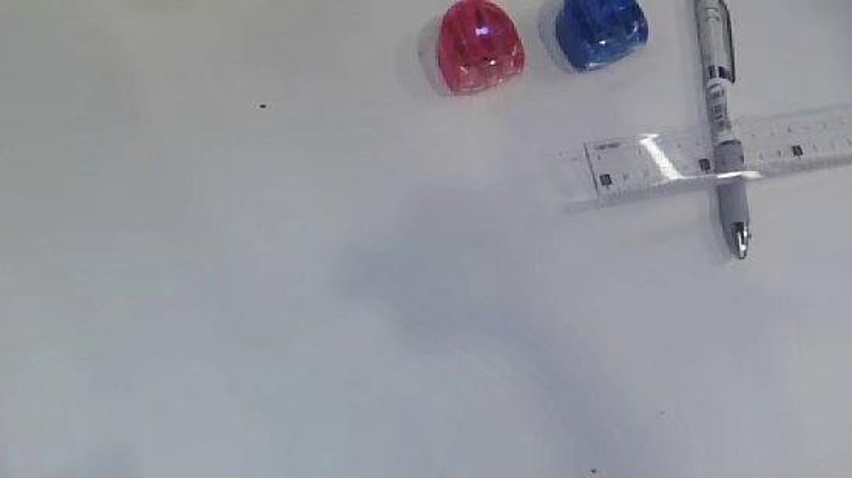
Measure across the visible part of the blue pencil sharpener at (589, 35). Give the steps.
True span: about 4.2 cm
Edge pixels: (556, 35), (647, 35)
Span in the image = 647 - 556 = 91 px
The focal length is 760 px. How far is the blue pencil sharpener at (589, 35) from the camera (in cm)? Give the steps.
Depth = focal length * true span / span in the image = 760 * 4.2 / 91 = 35.1 cm
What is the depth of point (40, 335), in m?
0.333
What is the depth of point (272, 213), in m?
0.349
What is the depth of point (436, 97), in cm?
36.6
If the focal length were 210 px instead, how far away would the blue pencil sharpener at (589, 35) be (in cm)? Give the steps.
Depth = focal length * true span / span in the image = 210 * 4.2 / 91 = 9.7 cm
